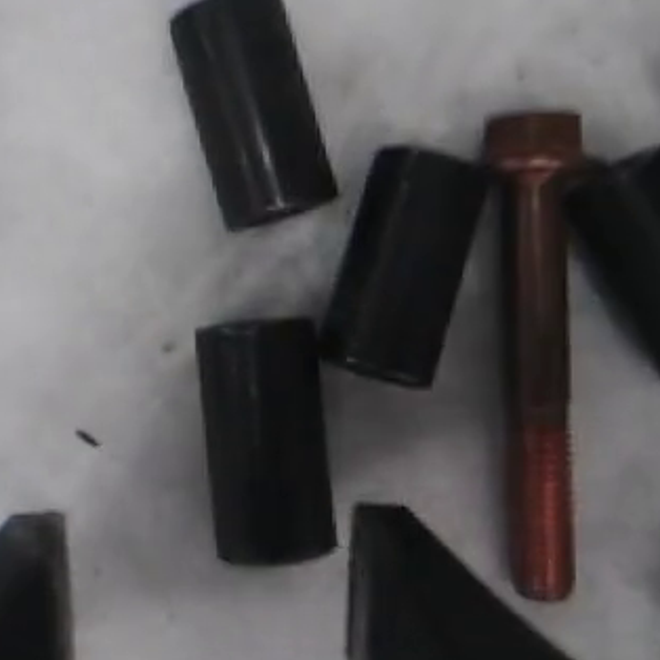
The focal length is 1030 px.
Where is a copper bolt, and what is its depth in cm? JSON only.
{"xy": [532, 347], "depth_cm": 17.0}
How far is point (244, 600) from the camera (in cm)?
17.1
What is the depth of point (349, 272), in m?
0.165
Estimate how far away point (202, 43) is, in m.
0.166
